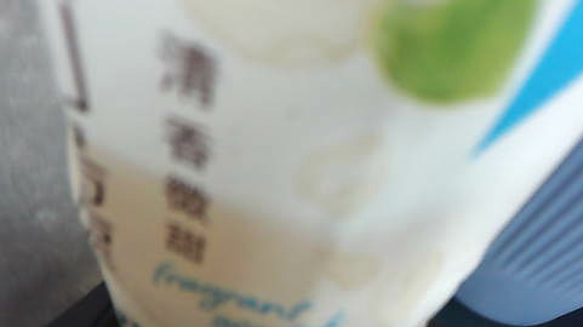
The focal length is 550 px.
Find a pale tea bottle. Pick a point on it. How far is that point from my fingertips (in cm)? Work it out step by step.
Where the fingertips would meet: at (246, 278), depth ≈ 12.3 cm
Pale tea bottle: at (295, 132), depth ≈ 4.7 cm
Ahead = object depth - fingertip depth = 4.7 - 12.3 = -7.6 cm
Right of the fingertips ≈ 0.4 cm
Down from the fingertips ≈ -3.1 cm
Distance = sqrt(ahead^2 + right^2 + down^2) = sqrt((-7.6)^2 + 0.4^2 + (-3.1)^2) = 8.2 cm
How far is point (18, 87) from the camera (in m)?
0.227
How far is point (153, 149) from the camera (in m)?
0.051
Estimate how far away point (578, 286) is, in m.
0.151
